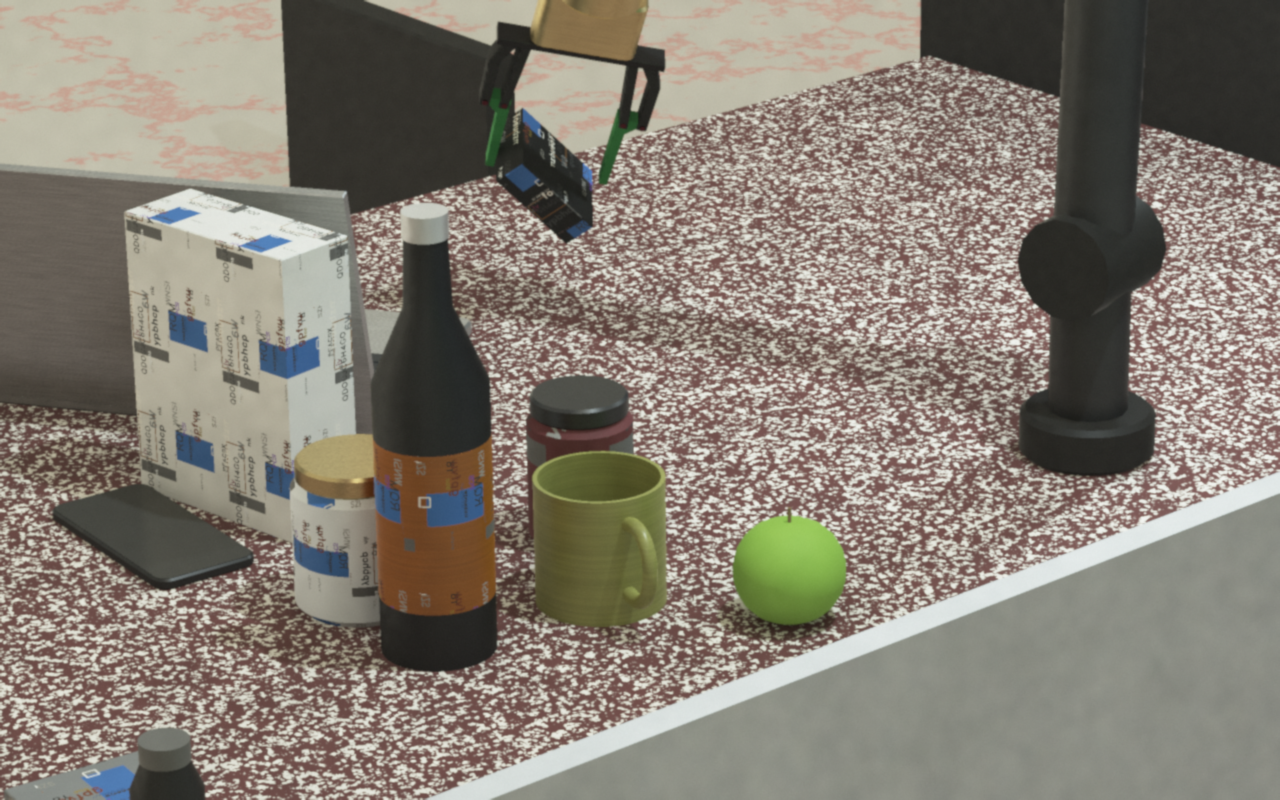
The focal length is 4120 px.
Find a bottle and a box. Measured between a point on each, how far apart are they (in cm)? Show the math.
Bottle: at (433, 469), depth ~ 260.1 cm
Box: at (545, 176), depth ~ 317.5 cm
Gap across the image ~ 22.4 cm
Depth gap = 317.5 - 260.1 = 57.4 cm
Total distance = sqrt(gap across the image**2 + depth gap**2) = sqrt(22.4**2 + 57.4**2) = 61.6 cm
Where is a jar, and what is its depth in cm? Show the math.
Location: (336, 531)
Edge pixels: (330, 437), (337, 625)
Apparent span = sqrt((337 - 330)**2 + (625 - 437)**2) = 188 px
Actual span ~ 12.5 cm
Distance from the camera = focal length * actual span / apparent span = 4120 * 12.5 / 188 = 273.9 cm
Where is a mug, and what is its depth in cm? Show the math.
Location: (600, 538)
Edge pixels: (534, 539), (665, 538)
Apparent span = sqrt((665 - 534)**2 + (539 - 538)**2) = 131 px
Actual span ~ 8.6 cm
Distance from the camera = focal length * actual span / apparent span = 4120 * 8.6 / 131 = 270.5 cm
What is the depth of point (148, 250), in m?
2.86
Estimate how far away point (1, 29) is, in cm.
706.4
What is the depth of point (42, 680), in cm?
265.0
